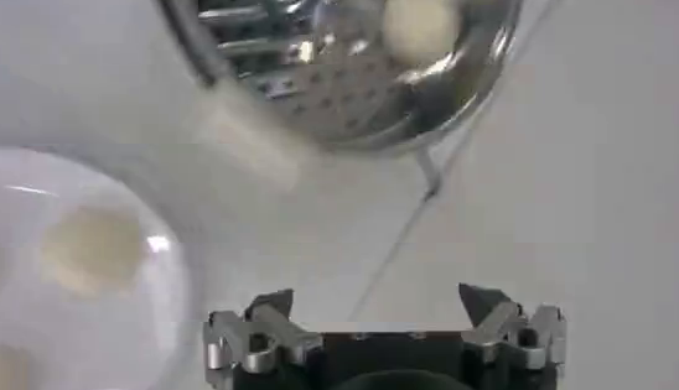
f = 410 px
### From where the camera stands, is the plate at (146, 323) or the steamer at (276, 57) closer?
steamer

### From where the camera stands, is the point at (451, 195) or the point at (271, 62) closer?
point at (271, 62)

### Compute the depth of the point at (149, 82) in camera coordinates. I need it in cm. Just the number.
42.1

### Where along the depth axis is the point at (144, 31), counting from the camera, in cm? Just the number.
41.1

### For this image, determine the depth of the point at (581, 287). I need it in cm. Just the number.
39.9

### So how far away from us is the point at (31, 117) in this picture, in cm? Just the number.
38.4

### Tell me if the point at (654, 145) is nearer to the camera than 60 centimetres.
yes

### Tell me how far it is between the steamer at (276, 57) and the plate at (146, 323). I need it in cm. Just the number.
32.7

